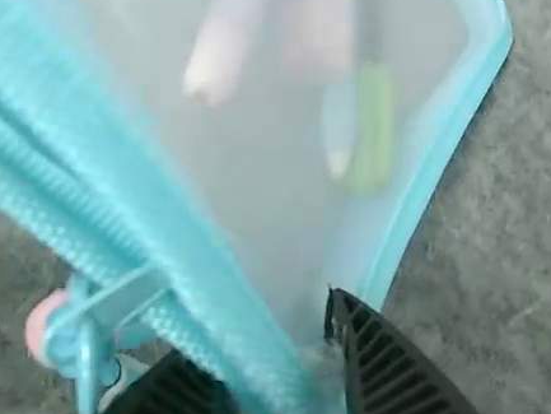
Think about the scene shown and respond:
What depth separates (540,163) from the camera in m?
0.221

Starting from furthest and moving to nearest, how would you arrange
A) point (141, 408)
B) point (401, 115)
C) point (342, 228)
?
1. point (401, 115)
2. point (342, 228)
3. point (141, 408)

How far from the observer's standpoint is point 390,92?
21.4 centimetres

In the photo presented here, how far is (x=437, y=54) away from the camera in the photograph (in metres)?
0.222

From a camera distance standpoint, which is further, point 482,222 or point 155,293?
point 482,222

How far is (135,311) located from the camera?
9.8 centimetres

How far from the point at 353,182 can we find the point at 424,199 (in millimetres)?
30

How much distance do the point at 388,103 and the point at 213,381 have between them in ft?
0.463

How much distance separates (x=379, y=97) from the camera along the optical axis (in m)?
0.213

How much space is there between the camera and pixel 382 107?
0.212 meters

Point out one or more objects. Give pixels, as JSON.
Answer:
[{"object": "pouch", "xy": [298, 112]}]

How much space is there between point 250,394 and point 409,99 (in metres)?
0.144

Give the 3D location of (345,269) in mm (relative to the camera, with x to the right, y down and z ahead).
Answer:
(23, 20, 185)

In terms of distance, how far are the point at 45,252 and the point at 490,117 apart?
17.1cm

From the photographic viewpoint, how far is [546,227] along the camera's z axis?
0.215 metres

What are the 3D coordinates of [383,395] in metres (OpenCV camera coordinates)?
(0.019, 0.033, 0.098)

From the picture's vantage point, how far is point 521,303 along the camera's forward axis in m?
0.207

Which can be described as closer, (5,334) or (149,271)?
(149,271)
